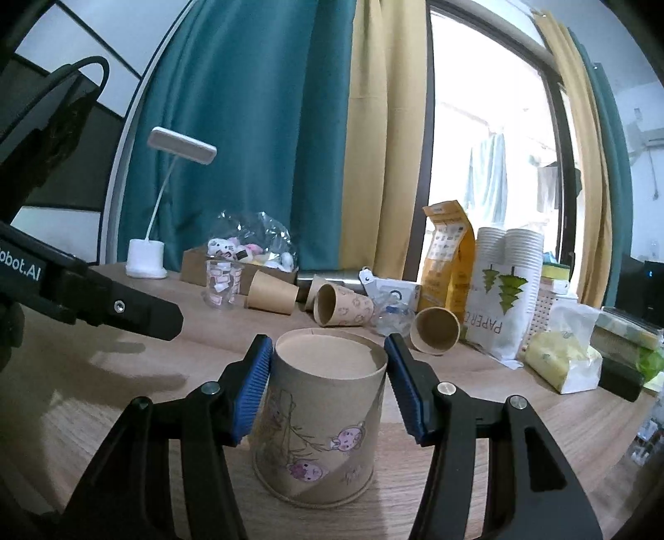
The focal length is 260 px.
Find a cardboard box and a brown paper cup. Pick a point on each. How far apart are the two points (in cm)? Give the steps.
Cardboard box: at (192, 272), depth ≈ 50.3 cm
Brown paper cup: at (337, 306), depth ≈ 38.2 cm
Offset in the image plane ≈ 31.4 cm
Depth offset = 50.3 − 38.2 = 12.1 cm
Distance = √(offset in the image plane² + depth offset²) = √(31.4² + 12.1²) = 33.7 cm
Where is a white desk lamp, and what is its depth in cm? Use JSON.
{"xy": [146, 254], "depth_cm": 46.9}
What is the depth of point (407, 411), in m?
0.077
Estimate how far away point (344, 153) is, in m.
0.517
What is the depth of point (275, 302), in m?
0.422
